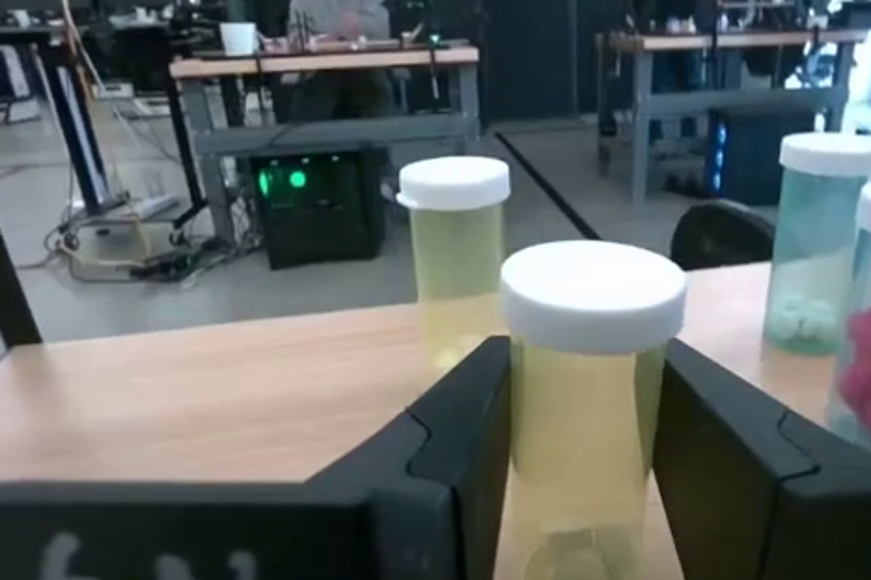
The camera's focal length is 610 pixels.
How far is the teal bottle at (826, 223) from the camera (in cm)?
17.7
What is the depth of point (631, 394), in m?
0.092
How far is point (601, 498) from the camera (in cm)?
10.0
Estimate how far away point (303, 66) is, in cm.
243.1
